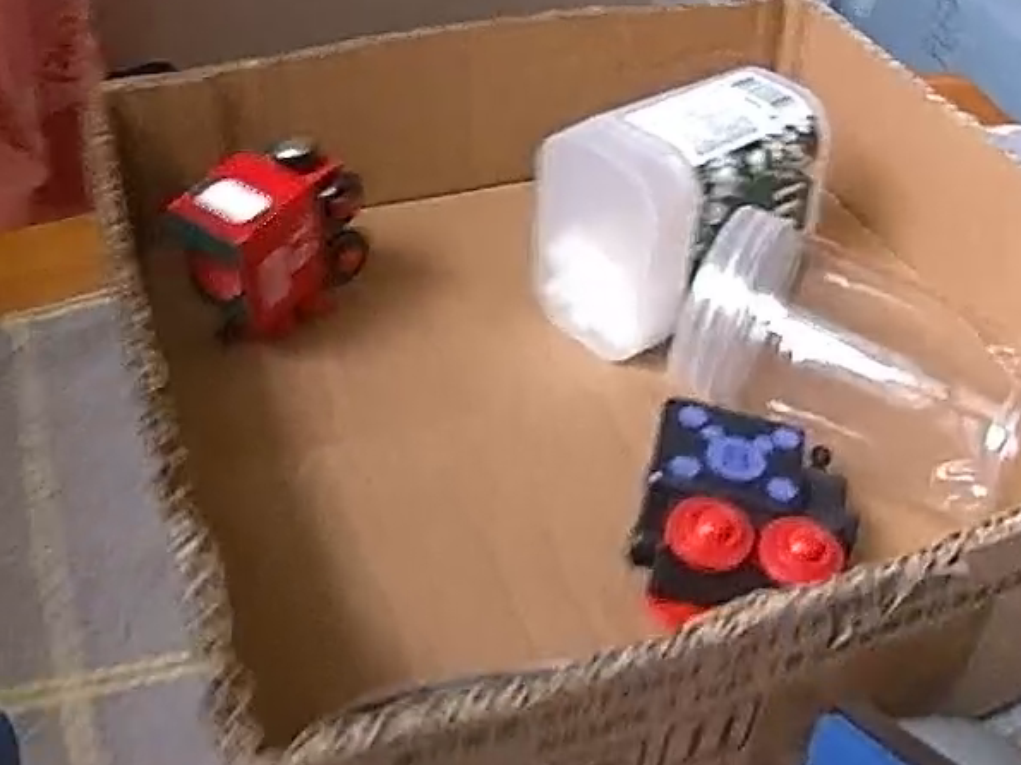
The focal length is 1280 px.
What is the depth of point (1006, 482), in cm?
31.6
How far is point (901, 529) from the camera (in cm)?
31.4
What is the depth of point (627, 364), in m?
0.362
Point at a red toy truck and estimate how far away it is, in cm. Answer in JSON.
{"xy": [261, 225], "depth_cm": 32.9}
